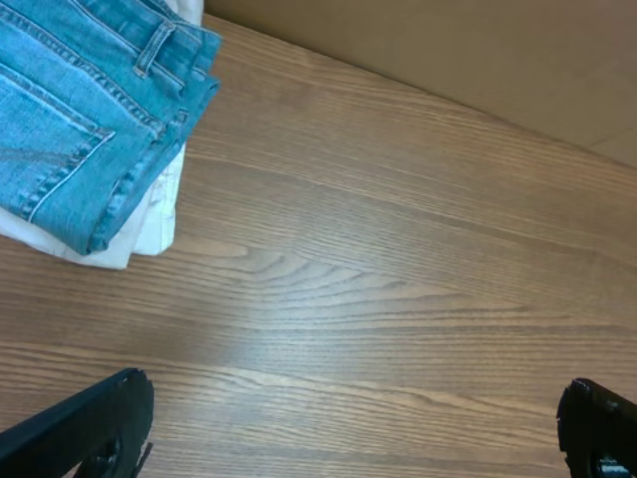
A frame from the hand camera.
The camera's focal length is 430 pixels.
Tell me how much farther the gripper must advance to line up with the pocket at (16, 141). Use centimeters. Roughly 25.3 centimeters.
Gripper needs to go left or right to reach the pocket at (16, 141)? left
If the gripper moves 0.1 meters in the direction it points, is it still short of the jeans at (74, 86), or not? yes
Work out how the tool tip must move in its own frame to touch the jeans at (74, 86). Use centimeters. In the end effector's own frame, reaching the jeans at (74, 86) takes a move of 22.7 centimeters to the left, 3.2 centimeters up and 28.8 centimeters forward.
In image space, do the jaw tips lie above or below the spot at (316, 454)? In the picture, the jaw tips are above the spot at (316, 454).
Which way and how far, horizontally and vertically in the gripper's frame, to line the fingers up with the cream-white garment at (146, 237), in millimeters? Aligning the claw with the cream-white garment at (146, 237) in gripper coordinates takes 200 millimeters to the left and 102 millimeters down.
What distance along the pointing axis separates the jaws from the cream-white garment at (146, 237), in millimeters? 292 millimeters forward.
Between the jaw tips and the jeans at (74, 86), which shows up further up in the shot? In the shot, the jeans at (74, 86) appears further up.
